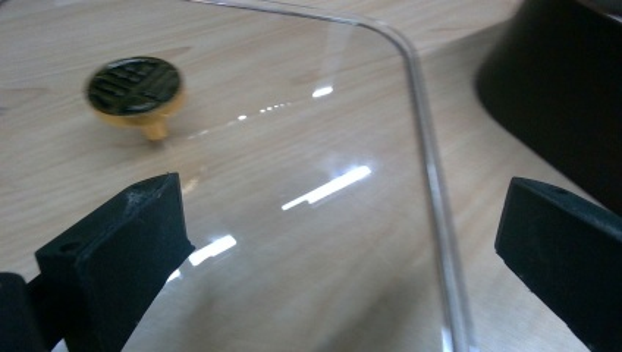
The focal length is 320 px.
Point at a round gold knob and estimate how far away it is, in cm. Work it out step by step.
Location: (135, 90)
Edges: (97, 72), (176, 112)
Apparent size = sqrt((176 - 97)**2 + (112 - 72)**2) = 89 px
Actual size ~ 3.2 cm
Distance = focal length * actual size / apparent size = 320 * 3.2 / 89 = 11.5 cm
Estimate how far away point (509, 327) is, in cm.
11.2
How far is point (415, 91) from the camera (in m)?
0.180
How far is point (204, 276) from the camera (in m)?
0.111
